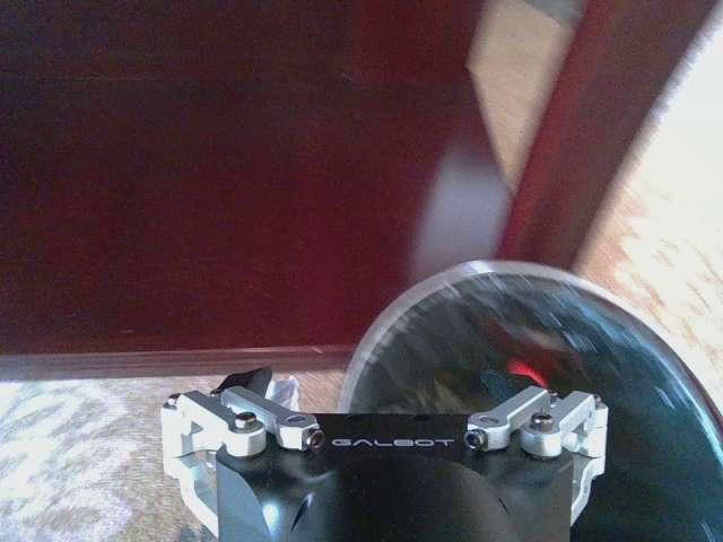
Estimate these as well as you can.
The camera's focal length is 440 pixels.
camera to the spot at (350,159) distance pls
I need it in m. Leave out the unit. 0.602
is the spot at (394,77) further away than 1 metre from cam no
Could you work out the distance between the spot at (240,114) and the spot at (394,77)? I need it in m. Leave out the unit. 0.238
